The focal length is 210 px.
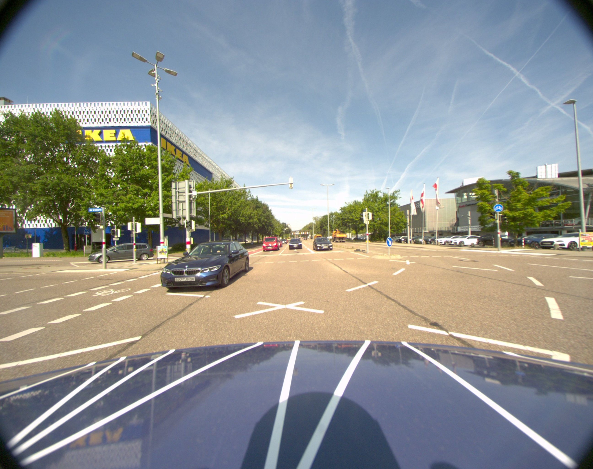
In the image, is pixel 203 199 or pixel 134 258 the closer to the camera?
pixel 134 258

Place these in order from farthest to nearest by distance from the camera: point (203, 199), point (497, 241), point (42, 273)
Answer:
point (203, 199) → point (497, 241) → point (42, 273)

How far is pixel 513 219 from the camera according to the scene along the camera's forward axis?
727 inches

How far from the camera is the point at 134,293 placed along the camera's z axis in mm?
6789

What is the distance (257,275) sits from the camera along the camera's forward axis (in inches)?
359

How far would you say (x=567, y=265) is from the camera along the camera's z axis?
31.2 ft

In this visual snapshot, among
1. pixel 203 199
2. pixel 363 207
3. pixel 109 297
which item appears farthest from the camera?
pixel 363 207

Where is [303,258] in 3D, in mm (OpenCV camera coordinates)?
(412, 1669, 15916)

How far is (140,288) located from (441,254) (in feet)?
61.4

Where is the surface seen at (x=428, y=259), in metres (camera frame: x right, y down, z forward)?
(8.12, 1.37, 12.92)

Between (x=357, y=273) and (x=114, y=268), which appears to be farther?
(x=114, y=268)

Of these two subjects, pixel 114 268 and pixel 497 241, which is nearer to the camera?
pixel 114 268

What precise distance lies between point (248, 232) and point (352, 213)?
3374 cm

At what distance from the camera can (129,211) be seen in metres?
25.1

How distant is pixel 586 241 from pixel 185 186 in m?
27.8

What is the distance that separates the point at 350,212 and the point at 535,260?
39.8m

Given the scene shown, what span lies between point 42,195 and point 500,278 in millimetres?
41598

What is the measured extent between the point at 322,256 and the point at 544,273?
11.4m

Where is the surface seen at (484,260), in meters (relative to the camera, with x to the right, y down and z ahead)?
(10.49, 1.34, 11.68)

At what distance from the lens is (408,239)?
37.1 meters

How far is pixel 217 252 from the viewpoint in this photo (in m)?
9.26

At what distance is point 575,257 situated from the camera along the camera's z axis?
482 inches

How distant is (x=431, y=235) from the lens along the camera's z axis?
59.1m
